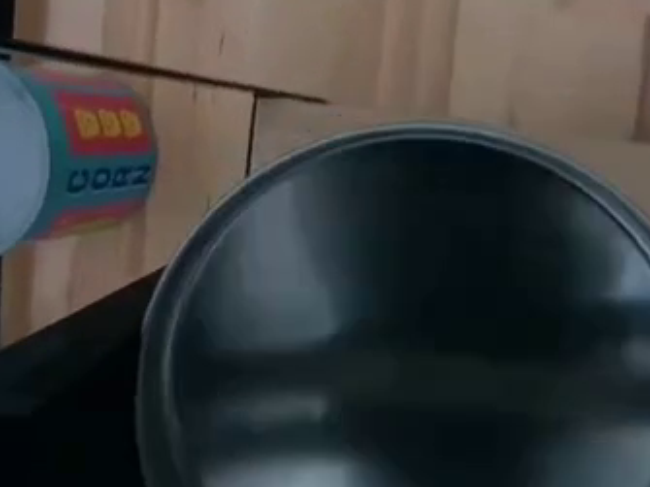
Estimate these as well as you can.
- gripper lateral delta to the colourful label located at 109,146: 10.2 cm to the left.
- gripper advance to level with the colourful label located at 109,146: 10.9 cm.
